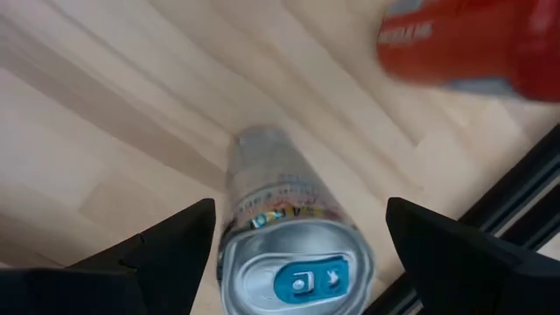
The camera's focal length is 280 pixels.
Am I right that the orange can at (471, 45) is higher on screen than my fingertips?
Yes.

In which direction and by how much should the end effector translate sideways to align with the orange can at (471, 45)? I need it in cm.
It's 8 centimetres to the right.

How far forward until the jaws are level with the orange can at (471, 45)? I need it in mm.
39 millimetres from the fingertips.

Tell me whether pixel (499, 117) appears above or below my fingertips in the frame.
Pixel (499, 117) appears above the fingertips in the frame.

